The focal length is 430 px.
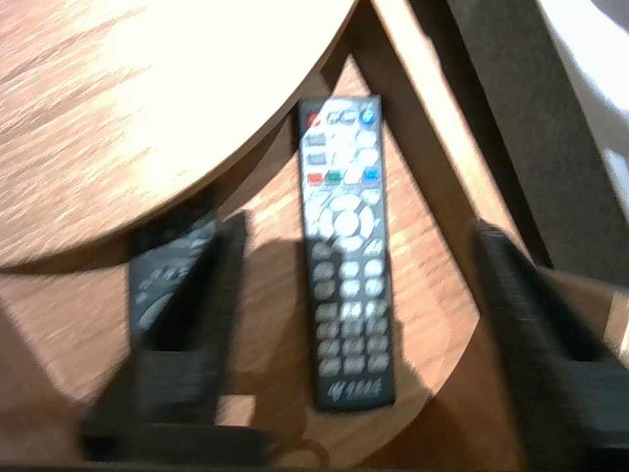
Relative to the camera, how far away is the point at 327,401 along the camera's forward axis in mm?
234

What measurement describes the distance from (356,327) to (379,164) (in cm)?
9.1

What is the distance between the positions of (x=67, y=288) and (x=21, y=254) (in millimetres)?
115

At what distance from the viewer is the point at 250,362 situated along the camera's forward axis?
0.852 ft

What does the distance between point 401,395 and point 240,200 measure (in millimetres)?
156

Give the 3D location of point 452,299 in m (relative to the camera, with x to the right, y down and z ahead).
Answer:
(0.086, 0.040, 0.263)

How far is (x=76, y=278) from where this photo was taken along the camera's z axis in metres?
0.254

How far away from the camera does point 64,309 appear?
254 mm

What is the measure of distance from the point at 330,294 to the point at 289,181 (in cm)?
7.3

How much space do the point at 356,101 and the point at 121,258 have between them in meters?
0.163

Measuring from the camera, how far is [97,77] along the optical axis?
150mm

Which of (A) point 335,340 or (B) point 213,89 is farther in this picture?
(A) point 335,340

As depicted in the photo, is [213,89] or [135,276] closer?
[213,89]

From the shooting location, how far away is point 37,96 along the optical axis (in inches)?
5.89

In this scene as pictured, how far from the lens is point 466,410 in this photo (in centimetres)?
23.2

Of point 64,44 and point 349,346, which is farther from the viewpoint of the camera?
point 349,346

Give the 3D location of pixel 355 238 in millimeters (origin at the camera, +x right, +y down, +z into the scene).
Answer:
(23, 1, 236)

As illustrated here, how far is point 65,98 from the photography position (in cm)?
15.0

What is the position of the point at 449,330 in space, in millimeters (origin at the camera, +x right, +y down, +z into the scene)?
(85, 59, 264)

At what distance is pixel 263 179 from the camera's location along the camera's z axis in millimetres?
257

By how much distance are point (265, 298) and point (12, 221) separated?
139 mm
